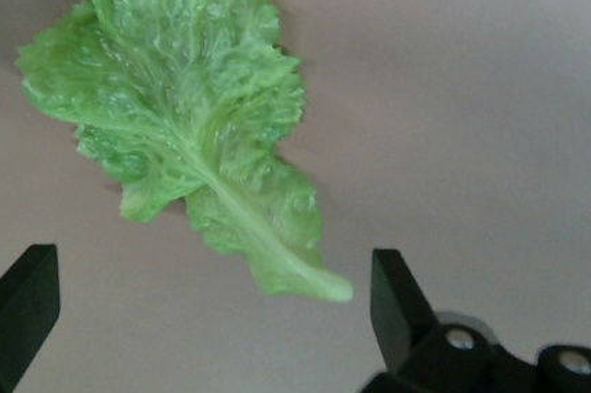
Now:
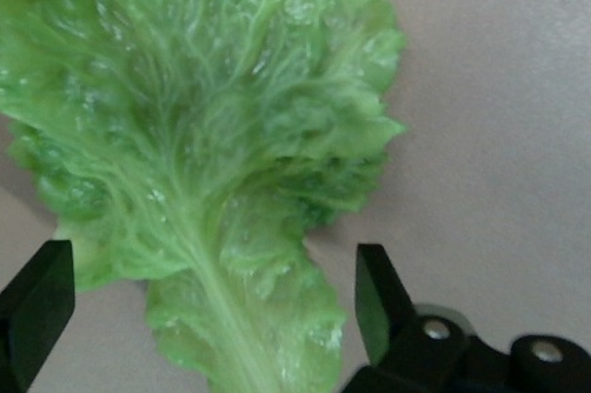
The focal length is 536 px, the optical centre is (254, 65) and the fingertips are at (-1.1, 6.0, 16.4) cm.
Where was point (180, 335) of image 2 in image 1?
[213, 229]
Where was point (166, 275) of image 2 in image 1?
[192, 190]
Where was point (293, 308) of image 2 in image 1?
[277, 192]
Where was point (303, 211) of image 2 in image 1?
[268, 132]
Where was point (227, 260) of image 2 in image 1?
[225, 171]
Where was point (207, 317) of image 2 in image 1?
[224, 210]
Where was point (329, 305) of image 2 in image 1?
[300, 185]
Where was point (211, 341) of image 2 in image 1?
[231, 224]
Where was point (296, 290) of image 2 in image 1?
[276, 181]
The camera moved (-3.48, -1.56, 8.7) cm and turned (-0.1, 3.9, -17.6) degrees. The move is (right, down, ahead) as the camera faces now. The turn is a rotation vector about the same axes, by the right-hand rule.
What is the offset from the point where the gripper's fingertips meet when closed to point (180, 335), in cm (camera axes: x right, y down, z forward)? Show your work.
Same point in image 1: (213, 229)
Lens distortion: small
Corrected for the turn = (213, 229) rotated by (0.1, -3.9, 17.6) degrees = (128, 204)
Disparity in y = 204 − 335 = -131 px
Pixels from centre = 204 − 65 = 139 px
Depth = (focal length × move down − pixels from centre × move ahead) ÷ disparity = (536 × (-1.56) − 139 × 8.7) ÷ (-131) = (-836.16 − 1209.3) ÷ (-131) = -2045.46 ÷ (-131) = 15.6 cm
Right of the camera = (x − centre x) × depth ÷ focal length = (180 − 254) × 15.6 ÷ 536 = -2.2 cm
Down from the camera = (y − centre y) × depth ÷ focal length = (335 − 65) × 15.6 ÷ 536 = 7.9 cm
Offset = (right, down, depth) − fingertips = (-2.2, 7.9, 15.6) − (-1.1, 6.0, 16.4) = (-1.1, 1.9, -0.8) cm
Between the fingers? no
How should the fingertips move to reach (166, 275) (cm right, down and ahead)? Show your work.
Same point in image 1: (192, 190)
Lens distortion: small
Corrected for the turn = (192, 190) rotated by (0.1, -3.9, 17.6) degrees = (120, 160)
Disparity in y = 160 − 275 = -115 px
Pixels from centre = 160 − 65 = 95 px
Depth = (focal length × move down − pixels from centre × move ahead) ÷ disparity = (536 × (-1.56) − 95 × 8.7) ÷ (-115) = (-836.16 − 826.5) ÷ (-115) = -1662.66 ÷ (-115) = 14.5 cm
Right of the camera = (x − centre x) × depth ÷ focal length = (166 − 254) × 14.5 ÷ 536 = -2.4 cm
Down from the camera = (y − centre y) × depth ÷ focal length = (275 − 65) × 14.5 ÷ 536 = 5.7 cm
Offset = (right, down, depth) − fingertips = (-2.4, 5.7, 14.5) − (-1.1, 6.0, 16.4) = (-1.3, -0.3, -1.9) cm
Between the fingers? yes
